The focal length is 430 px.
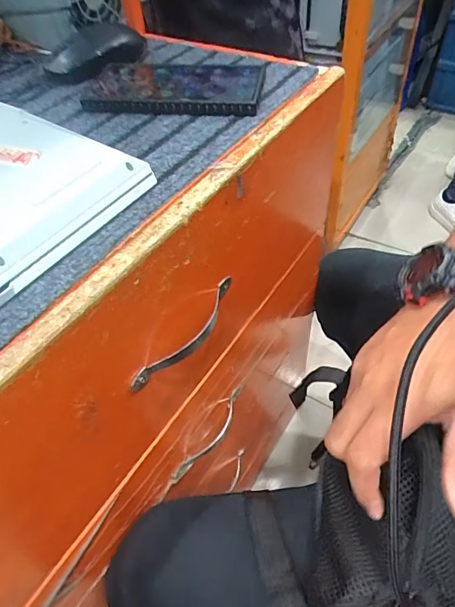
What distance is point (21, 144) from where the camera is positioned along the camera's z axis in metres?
0.320

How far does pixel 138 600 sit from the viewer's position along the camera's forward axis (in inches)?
14.30

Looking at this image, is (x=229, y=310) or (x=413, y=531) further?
(x=229, y=310)

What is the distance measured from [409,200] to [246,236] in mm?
1385

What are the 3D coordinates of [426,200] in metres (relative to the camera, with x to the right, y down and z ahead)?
(0.736, -0.382, 1.580)

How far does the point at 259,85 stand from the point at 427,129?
1.758m

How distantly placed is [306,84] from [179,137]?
0.151m

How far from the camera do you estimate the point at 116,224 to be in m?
0.290

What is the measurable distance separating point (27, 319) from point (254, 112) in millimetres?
265

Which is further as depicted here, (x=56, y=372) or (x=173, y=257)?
(x=173, y=257)

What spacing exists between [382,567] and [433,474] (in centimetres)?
6.5

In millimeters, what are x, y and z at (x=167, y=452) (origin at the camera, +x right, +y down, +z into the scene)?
(-62, 152, 437)

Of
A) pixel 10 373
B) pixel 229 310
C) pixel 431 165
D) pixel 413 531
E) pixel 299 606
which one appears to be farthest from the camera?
pixel 431 165

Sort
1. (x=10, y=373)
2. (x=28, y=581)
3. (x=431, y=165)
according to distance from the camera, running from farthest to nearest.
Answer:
(x=431, y=165) → (x=28, y=581) → (x=10, y=373)

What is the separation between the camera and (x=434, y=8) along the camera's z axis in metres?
1.924

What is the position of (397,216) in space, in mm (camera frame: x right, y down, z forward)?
(619, -317, 1555)

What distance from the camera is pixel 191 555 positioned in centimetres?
35.8

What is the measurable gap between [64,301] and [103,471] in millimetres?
173

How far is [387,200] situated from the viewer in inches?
61.62

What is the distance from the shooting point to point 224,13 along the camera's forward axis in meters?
0.676

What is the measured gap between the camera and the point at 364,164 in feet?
4.120

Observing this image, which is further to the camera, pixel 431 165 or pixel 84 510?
pixel 431 165

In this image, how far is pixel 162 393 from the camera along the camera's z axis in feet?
1.273
